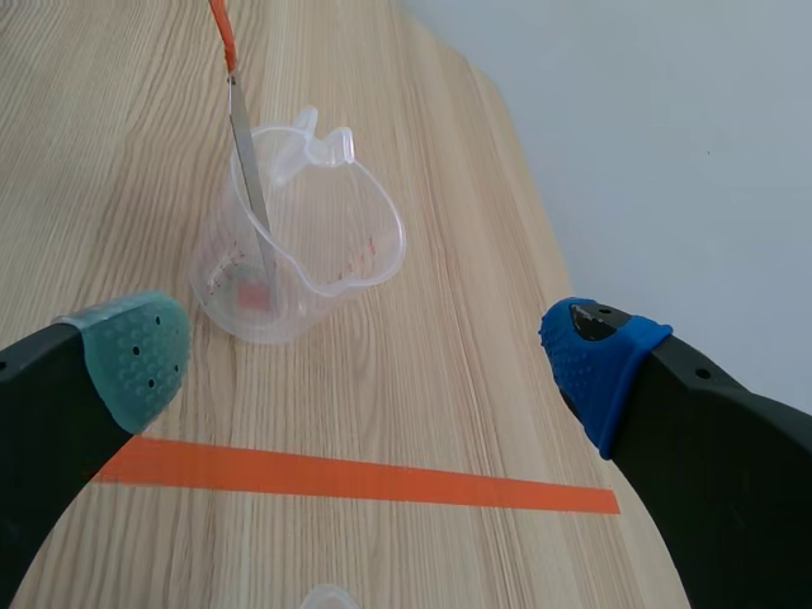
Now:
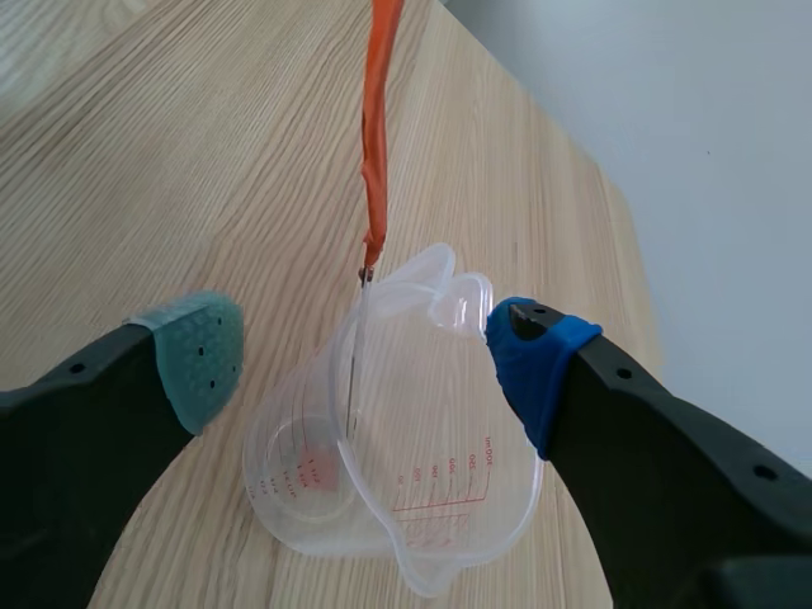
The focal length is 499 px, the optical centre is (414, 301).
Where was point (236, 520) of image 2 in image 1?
[198, 328]
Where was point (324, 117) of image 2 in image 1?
[196, 35]
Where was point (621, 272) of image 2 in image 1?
[498, 146]
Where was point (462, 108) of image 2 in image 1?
[325, 17]
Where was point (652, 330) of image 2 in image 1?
[533, 191]
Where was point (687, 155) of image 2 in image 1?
[544, 36]
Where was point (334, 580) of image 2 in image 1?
[282, 363]
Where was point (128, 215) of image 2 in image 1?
[49, 124]
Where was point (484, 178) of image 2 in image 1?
[356, 76]
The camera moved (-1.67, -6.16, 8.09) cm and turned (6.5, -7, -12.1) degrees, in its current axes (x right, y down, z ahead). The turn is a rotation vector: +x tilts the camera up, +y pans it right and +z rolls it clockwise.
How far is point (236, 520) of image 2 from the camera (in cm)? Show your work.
In image 1: (198, 328)
Lens distortion: small
Without the rotation = (198, 328) rotated by (-6.5, 7, 12.1) degrees = (259, 344)
Disparity in y = 344 - 520 = -176 px
Pixels from centre = 344 - 301 = 43 px
Depth = (focal length * move down - pixels from centre * move ahead) / disparity = (499 * (-6.16) - 43 * 8.09) / (-176) = (-3073.84 - 347.87) / (-176) = -3421.71 / (-176) = 19.4 cm
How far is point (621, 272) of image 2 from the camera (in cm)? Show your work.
In image 1: (498, 146)
Lens distortion: small
Without the rotation = (498, 146) rotated by (-6.5, 7, 12.1) degrees = (584, 229)
Disparity in y = 229 - 272 = -43 px
Pixels from centre = 229 - 301 = -72 px
Depth = (focal length * move down - pixels from centre * move ahead) / disparity = (499 * (-6.16) - (-72) * 8.09) / (-43) = (-3073.84 - (-582.48)) / (-43) = -2491.36 / (-43) = 57.9 cm
